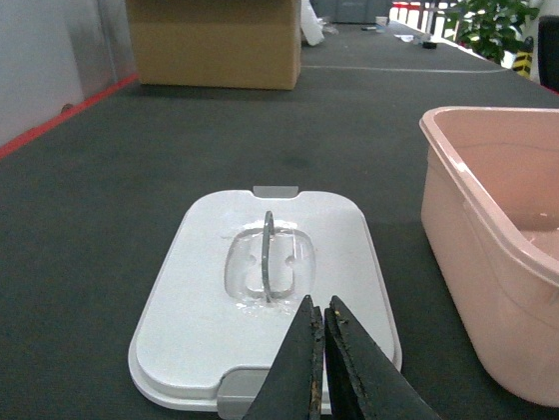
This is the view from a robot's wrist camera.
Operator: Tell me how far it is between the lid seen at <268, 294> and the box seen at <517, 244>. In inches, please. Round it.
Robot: 9 inches
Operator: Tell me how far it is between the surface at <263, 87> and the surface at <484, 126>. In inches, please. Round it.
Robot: 30 inches
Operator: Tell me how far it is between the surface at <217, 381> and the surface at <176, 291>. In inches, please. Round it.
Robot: 5 inches
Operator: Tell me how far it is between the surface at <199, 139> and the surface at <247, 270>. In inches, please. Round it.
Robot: 18 inches
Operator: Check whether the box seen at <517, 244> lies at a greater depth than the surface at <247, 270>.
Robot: No
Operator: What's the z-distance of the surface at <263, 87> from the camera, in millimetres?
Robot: 1146 millimetres
